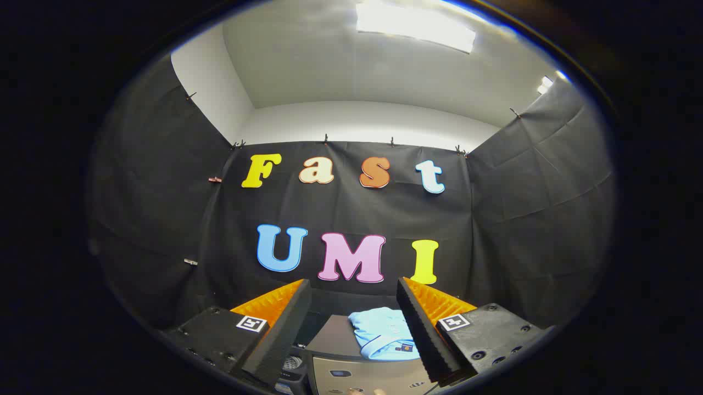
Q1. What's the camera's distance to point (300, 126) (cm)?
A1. 209 centimetres.

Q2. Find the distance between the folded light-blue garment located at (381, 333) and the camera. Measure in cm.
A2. 35 centimetres.

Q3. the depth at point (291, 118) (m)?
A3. 2.17 metres.

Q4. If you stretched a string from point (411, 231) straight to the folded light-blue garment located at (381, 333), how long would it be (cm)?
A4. 73 centimetres.

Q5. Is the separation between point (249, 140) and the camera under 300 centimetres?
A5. Yep.

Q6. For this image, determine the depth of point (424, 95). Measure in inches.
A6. 80 inches.

